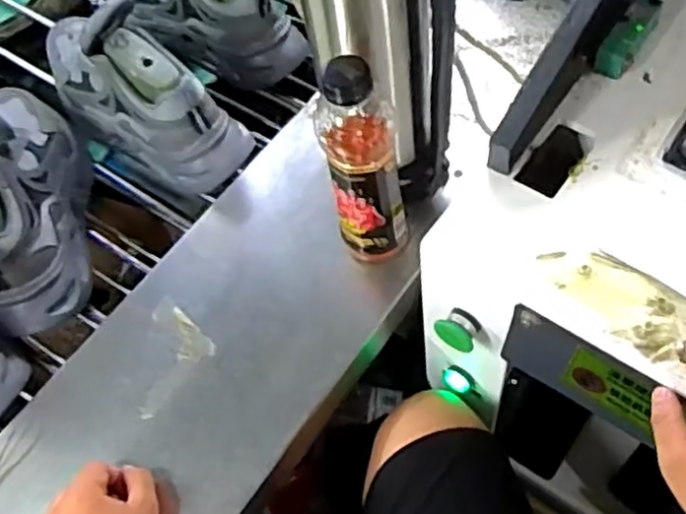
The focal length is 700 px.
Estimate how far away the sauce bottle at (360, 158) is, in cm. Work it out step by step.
Opposite edges: (337, 56), (388, 257)
Real size ≈ 18.9 cm
Size in the image = sqrt((388 - 337)^2 + (257 - 56)^2) = 207 px
Distance = focal length * real size / size in the image = 700 * 18.9 / 207 = 63.9 cm
